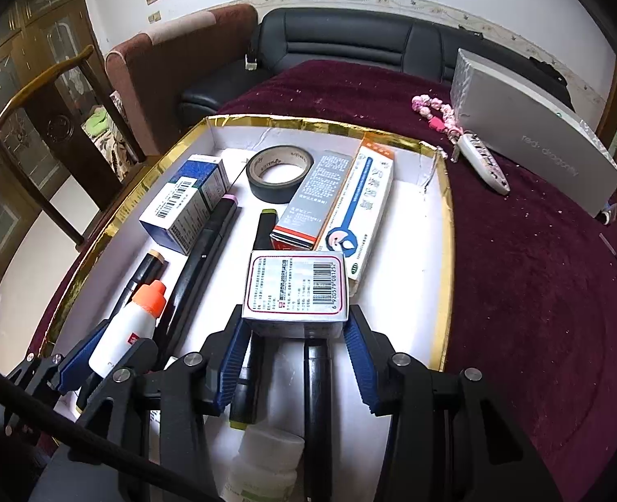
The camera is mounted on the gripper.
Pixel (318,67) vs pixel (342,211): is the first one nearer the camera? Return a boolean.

False

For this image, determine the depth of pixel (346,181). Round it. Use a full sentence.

Looking through the camera, pixel (346,181) is about 7 in away.

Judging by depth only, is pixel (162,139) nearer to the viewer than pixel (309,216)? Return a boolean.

False

